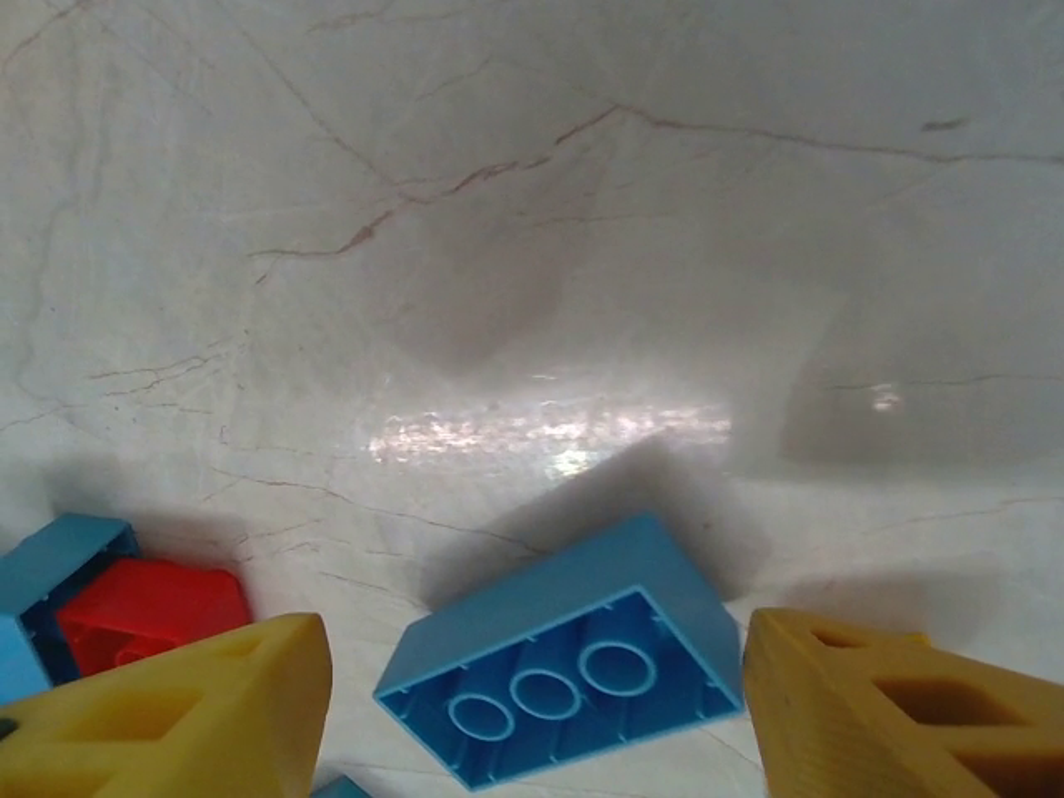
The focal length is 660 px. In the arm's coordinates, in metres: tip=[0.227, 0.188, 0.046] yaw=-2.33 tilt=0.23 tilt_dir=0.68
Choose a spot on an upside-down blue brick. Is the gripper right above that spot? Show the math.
Upside-down blue brick: pixel (566, 674)
Where the gripper would land: (576, 506)
Offset right in the image ~ 0.002 m
Offset up in the image ~ -0.021 m
Image right, in the arm's axes = (cos(yaw), sin(yaw)) = (cos(-2.33), sin(-2.33)) = (-0.688, -0.725)
Image up, in the arm's axes = (-sin(yaw), cos(yaw)) = (0.725, -0.688)
Move = offset right * image right + offset up * image up = 0.002 * (-0.688, -0.725) + (-0.021) * (0.725, -0.688) = (-0.017, 0.013) m
Goal = tip + move = (0.227, 0.188) + (-0.017, 0.013) = (0.210, 0.201) m
Length of the move = sqrt((-0.017)**2 + 0.013**2) = 0.021 m
Lined up (within 0.02 m)? 0.021 >= 0.02, so no
